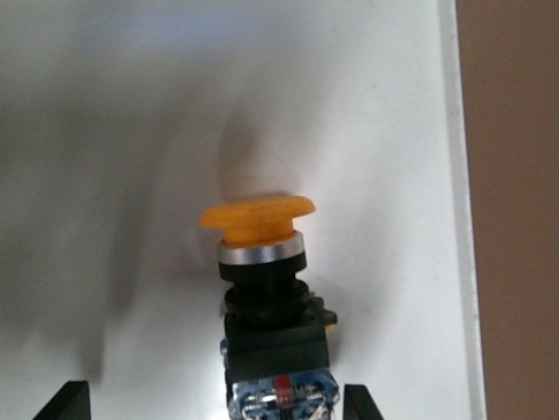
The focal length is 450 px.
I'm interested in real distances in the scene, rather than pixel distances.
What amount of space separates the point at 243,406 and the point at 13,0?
0.544ft

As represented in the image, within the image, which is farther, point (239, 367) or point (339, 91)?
point (339, 91)

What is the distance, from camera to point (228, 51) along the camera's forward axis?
168 mm

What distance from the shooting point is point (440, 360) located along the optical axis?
182mm

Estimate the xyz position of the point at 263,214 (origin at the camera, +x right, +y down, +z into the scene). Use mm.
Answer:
(-6, 1, 149)

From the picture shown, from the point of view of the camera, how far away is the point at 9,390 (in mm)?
159

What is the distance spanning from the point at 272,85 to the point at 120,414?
0.455 feet

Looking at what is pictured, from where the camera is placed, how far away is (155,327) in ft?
0.54

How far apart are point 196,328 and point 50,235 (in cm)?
6.5

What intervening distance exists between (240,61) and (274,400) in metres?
0.12

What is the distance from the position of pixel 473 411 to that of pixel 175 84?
0.18 m

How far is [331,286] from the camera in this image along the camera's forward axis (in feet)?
0.57

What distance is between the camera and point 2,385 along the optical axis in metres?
0.16

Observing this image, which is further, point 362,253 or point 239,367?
point 362,253

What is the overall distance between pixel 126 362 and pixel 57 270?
44mm

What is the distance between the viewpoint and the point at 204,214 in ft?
0.52

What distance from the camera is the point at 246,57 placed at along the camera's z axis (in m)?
0.17

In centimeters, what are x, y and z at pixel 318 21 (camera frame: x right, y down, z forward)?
(1.4, -7.1, 17.2)

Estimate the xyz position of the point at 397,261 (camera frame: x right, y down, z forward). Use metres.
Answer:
(0.046, 0.020, 0.179)

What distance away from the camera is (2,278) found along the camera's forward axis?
0.520 ft
